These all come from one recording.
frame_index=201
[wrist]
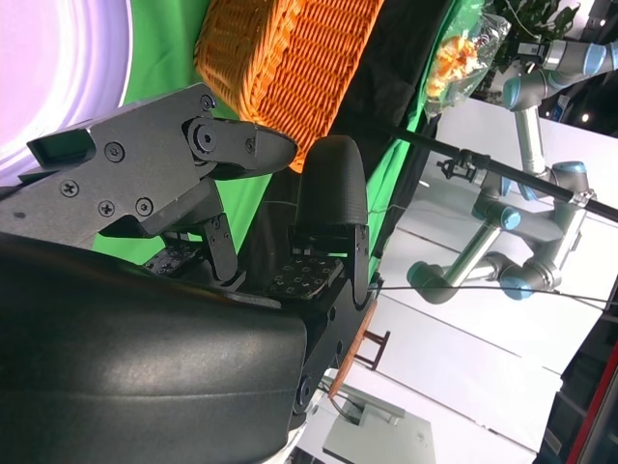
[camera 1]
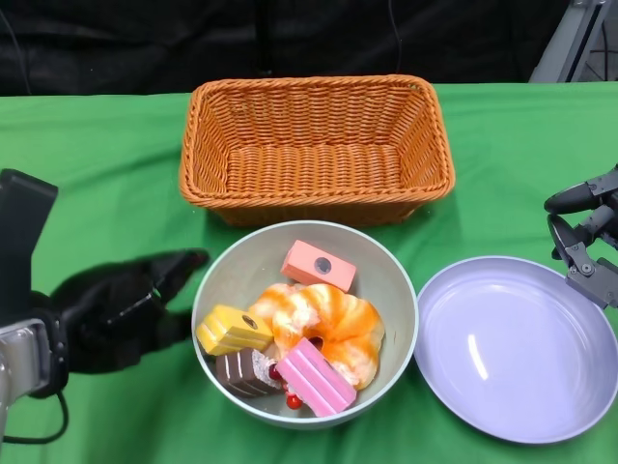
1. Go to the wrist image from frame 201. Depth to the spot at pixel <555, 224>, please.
1.40 m
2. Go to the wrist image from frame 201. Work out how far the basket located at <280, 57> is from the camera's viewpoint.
0.41 m
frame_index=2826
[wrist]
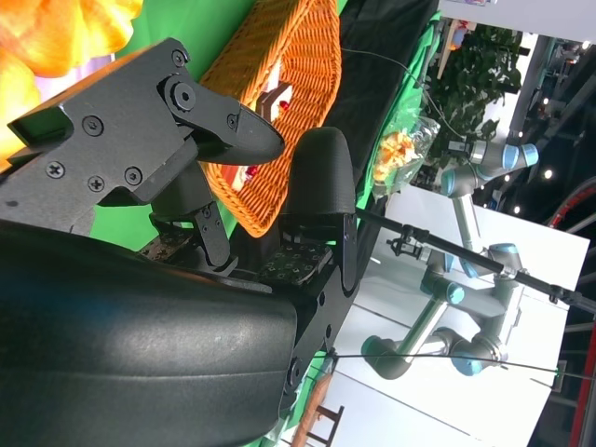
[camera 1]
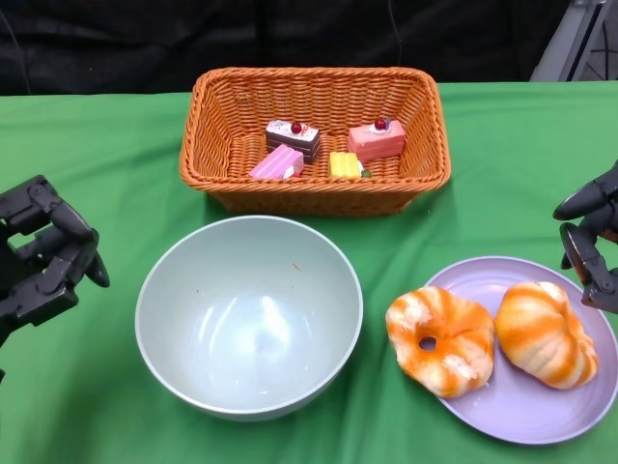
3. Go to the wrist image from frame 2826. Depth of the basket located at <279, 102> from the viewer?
0.49 m
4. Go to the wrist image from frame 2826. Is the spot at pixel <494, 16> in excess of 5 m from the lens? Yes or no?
no
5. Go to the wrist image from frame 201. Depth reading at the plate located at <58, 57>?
0.22 m
